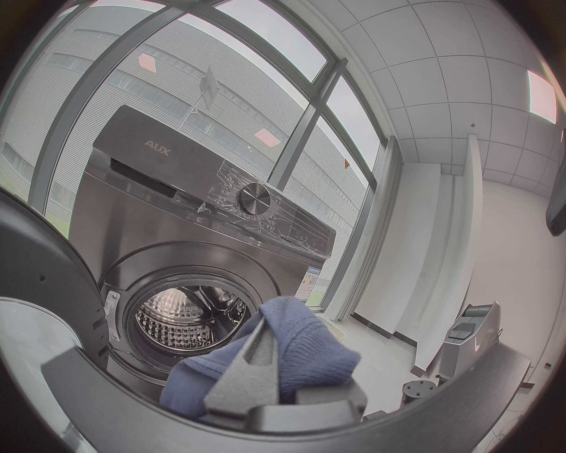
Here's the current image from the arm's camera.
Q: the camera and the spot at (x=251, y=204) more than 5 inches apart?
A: yes
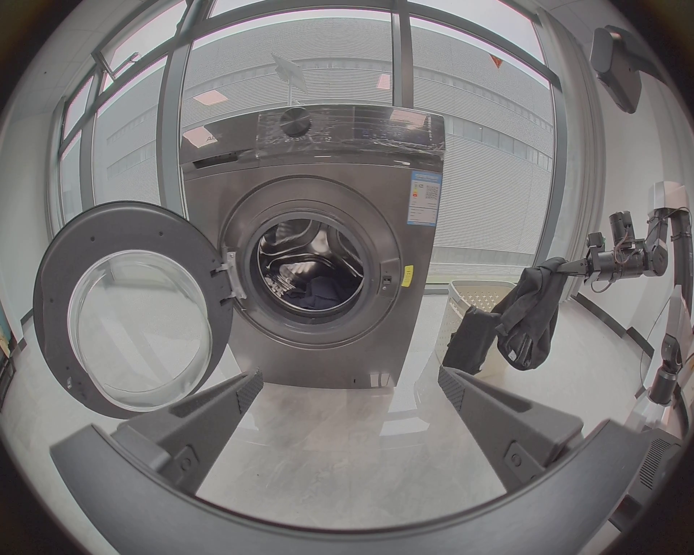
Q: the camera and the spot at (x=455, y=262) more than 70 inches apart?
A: no
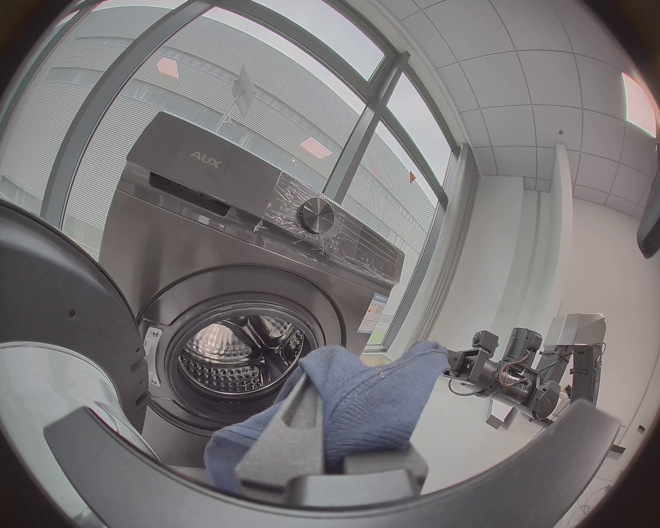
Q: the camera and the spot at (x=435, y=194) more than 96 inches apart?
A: no
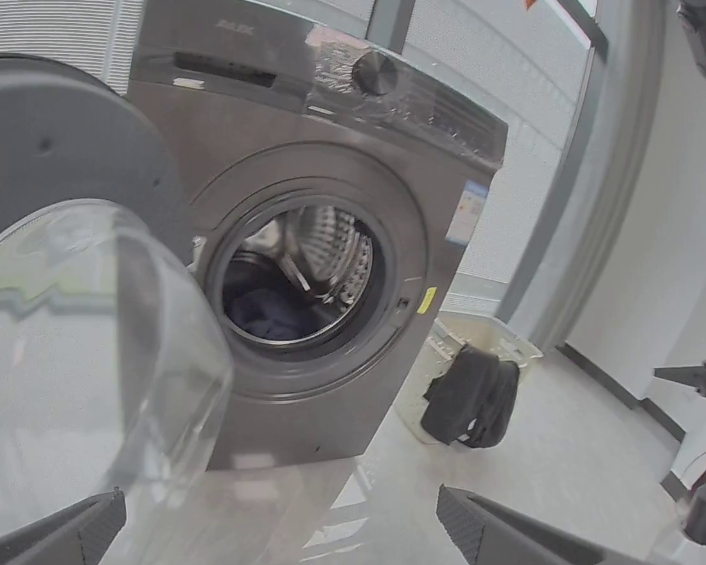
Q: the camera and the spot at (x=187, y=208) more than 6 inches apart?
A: yes
